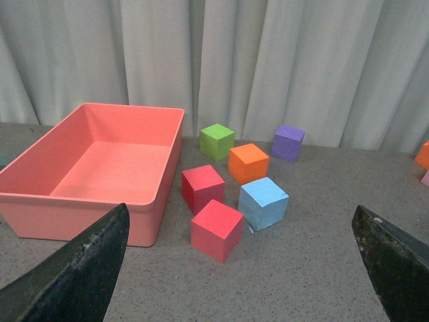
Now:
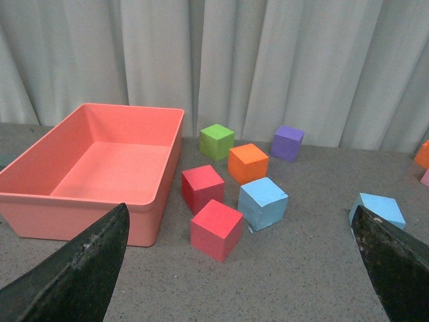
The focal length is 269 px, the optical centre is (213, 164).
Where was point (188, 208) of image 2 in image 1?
[188, 208]
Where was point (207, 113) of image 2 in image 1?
[207, 113]
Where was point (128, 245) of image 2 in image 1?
[128, 245]
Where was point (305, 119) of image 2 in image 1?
[306, 119]
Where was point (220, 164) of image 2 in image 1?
[221, 163]
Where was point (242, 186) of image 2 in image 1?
[242, 186]
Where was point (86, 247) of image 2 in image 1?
on the gripper
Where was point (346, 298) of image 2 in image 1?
[347, 299]
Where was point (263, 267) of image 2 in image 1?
[264, 268]
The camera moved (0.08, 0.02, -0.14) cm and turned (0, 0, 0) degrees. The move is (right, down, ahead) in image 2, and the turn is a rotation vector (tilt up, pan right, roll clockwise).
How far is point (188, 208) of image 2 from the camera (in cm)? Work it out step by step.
Match in image 1: (188, 208)
Lens distortion: small
Without the rotation = (188, 208) rotated by (0, 0, 0) degrees = (188, 208)
Parallax in x = 188 - 188 = 0 px, too small to triangulate
Estimated depth ≈ 50.2 cm
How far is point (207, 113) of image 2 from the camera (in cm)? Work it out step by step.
Match in image 1: (207, 113)
Lens distortion: small
Without the rotation = (207, 113) rotated by (0, 0, 0) degrees = (207, 113)
Parallax in x = 207 - 207 = 0 px, too small to triangulate
Estimated depth ≈ 69.1 cm
